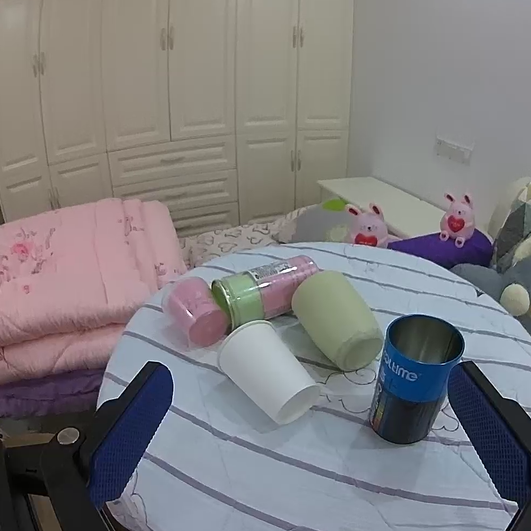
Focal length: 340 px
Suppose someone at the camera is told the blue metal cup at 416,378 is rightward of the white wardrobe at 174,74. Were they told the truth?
yes
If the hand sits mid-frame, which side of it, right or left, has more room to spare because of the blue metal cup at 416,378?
left
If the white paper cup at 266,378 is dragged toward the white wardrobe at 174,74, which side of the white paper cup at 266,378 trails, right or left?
right
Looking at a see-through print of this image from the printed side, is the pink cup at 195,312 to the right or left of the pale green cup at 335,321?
left
